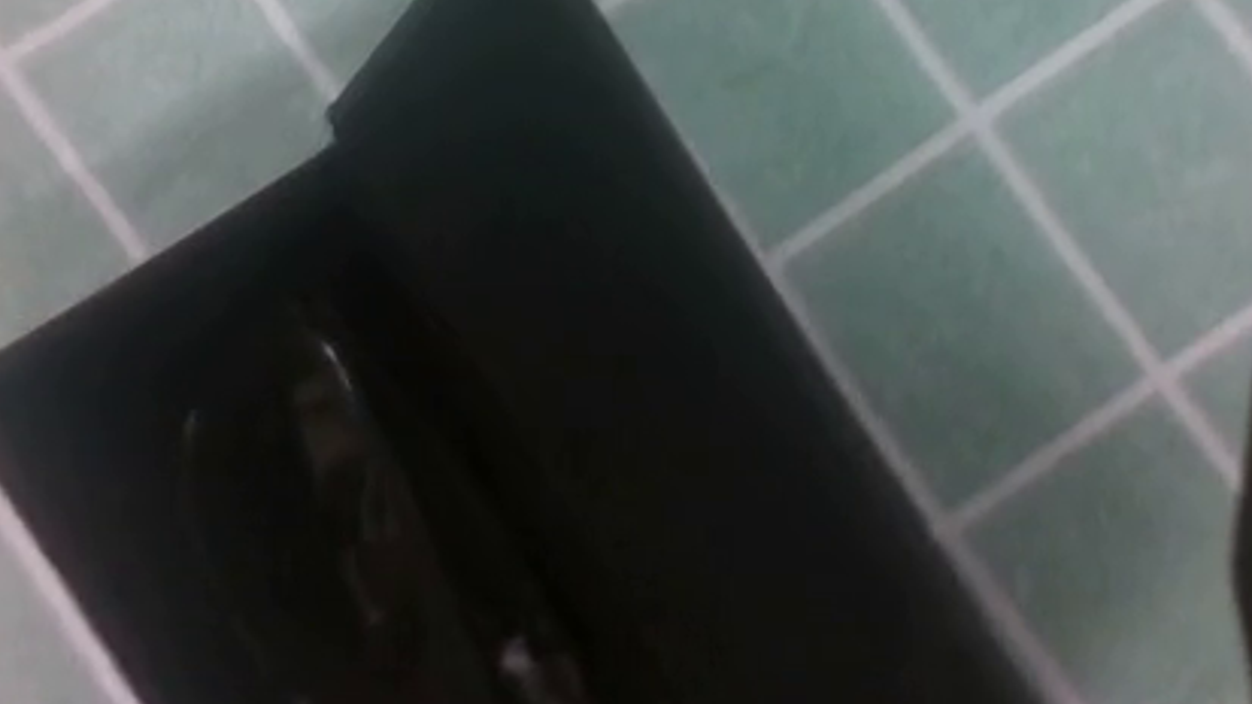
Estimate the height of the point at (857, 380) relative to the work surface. 0.0 cm
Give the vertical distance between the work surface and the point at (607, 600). 3.4 cm
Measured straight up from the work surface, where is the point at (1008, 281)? 0.0 cm
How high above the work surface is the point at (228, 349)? 3.5 cm
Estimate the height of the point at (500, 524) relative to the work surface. 3.4 cm
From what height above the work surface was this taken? 28.7 cm
